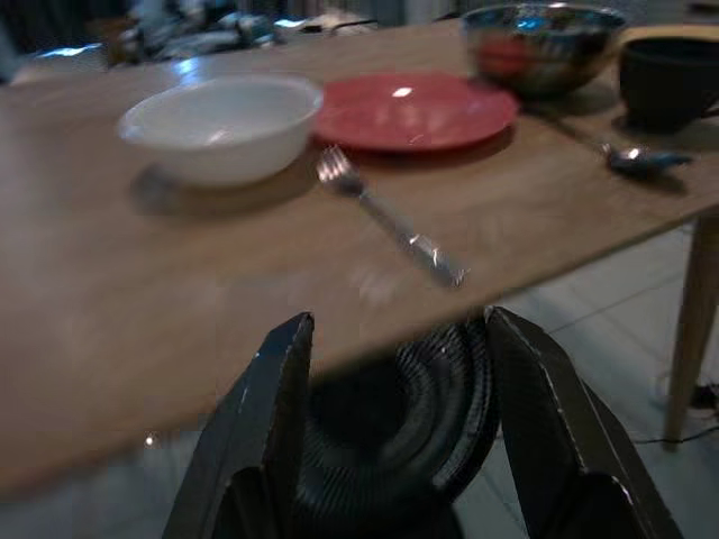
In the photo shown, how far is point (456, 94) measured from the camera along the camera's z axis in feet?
1.543

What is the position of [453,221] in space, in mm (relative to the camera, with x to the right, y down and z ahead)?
(58, -31, 302)

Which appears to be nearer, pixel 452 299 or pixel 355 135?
pixel 452 299

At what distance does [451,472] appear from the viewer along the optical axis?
53.0 centimetres

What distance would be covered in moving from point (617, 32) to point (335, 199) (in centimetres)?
31.8

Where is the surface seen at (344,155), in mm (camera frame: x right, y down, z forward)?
(-17, -95, 385)

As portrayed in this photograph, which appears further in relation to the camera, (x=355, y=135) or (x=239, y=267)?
(x=355, y=135)

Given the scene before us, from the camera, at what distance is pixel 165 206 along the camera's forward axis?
0.336 metres

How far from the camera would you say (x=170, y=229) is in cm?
31.1

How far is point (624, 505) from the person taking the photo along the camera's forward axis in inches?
2.40

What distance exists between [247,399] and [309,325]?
0.098 feet

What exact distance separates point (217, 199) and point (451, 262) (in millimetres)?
181

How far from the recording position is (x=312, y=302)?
0.808 ft

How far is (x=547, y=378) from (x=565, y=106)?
453 millimetres

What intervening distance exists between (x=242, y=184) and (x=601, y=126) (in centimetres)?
32.1

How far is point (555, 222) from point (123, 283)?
26.7cm

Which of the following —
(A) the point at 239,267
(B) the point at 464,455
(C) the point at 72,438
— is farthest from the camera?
(B) the point at 464,455

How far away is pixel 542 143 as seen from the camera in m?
0.393

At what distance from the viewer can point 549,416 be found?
0.074 m

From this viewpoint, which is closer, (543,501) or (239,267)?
(543,501)

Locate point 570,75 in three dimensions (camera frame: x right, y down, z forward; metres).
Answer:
(0.197, -0.186, 0.440)

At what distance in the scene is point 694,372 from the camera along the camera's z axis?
0.765m

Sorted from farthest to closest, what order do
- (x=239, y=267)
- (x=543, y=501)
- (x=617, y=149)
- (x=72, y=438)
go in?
1. (x=617, y=149)
2. (x=239, y=267)
3. (x=72, y=438)
4. (x=543, y=501)
